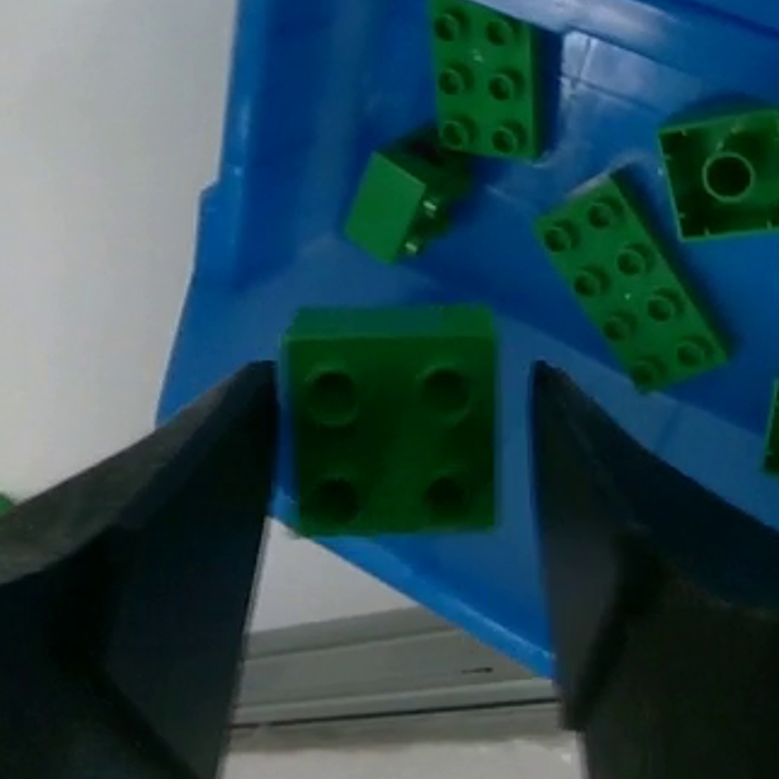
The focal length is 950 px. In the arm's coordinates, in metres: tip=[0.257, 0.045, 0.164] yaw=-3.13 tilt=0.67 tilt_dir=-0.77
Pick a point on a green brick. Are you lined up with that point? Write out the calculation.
Green brick: at (393, 388)
Where the gripper would land if lowered vertically: (400, 388)
Error right in the image ≈ 0.005 m
Error up in the image ≈ 0.007 m
Image right, in the arm's axes = (cos(yaw), sin(yaw)) = (cos(-3.13), sin(-3.13)) = (-1.000, -0.012)
Image up, in the arm's axes = (-sin(yaw), cos(yaw)) = (0.012, -1.000)
Move = error right · image right + error up · image up = 0.005 · (-1.000, -0.012) + 0.007 · (0.012, -1.000) = (-0.005, -0.007) m
Target = tip + move = (0.257, 0.045) + (-0.005, -0.007) = (0.252, 0.038) m
Distance to move = √((-0.005)² + (-0.007)²) = 0.009 m
Lined up (within 0.02 m)? 0.009 < 0.02, so yes
